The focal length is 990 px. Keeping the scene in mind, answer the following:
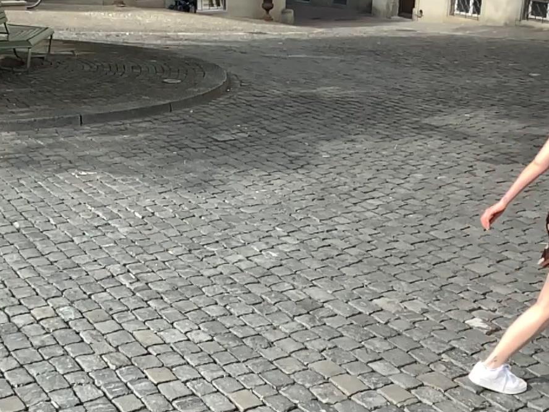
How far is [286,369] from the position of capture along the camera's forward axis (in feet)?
15.6

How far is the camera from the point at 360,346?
5.02 metres

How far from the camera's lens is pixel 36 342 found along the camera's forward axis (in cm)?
483

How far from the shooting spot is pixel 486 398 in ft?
15.1
